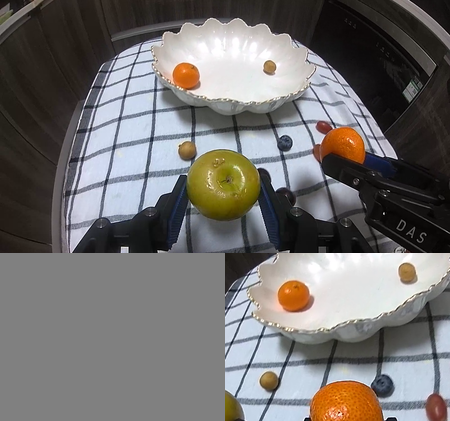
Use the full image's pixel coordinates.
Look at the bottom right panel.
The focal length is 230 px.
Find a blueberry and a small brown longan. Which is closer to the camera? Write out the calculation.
Blueberry: at (382, 385), depth: about 21.5 cm
Small brown longan: at (407, 272), depth: about 28.0 cm
Depths: 21.5 < 28.0
Answer: blueberry
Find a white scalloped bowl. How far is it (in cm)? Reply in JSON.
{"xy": [309, 333], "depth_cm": 21.4}
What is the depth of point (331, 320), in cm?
29.4
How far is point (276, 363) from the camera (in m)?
0.288
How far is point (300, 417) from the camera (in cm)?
23.3
